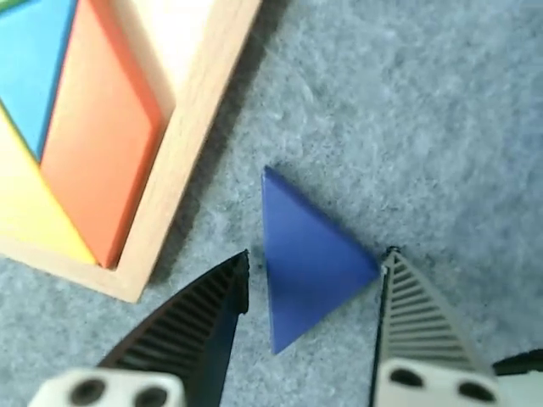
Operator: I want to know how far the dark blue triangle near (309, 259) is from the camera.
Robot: 11.7 cm.
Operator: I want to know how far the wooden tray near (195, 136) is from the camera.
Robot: 10.2 cm.
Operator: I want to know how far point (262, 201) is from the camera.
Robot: 11.0 cm.
